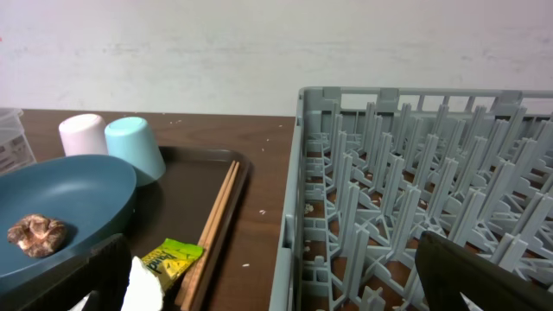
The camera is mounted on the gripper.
Could you check if the surface at [22, 119] is closer to the camera than 160 cm?
Yes
Taking the surface at [400, 172] as the reference, how far behind it is the surface at [416, 72] in depth? (in centimetres) No need to be exact.
~23 cm
depth of the surface at [101, 138]
(in centimetres) No need to be exact.
~40 cm
Which is closest to the camera between the surface at [215, 105] and the surface at [456, 40]?
The surface at [456, 40]
Please tell me the depth of the surface at [299, 149] as seen from the camera. (in centimetres) No need to be exact.
~29 cm
Roughly how far is the surface at [101, 138] from the surface at [215, 105] in the actual scene? (in centimetres) No need to be exact.
~26 cm
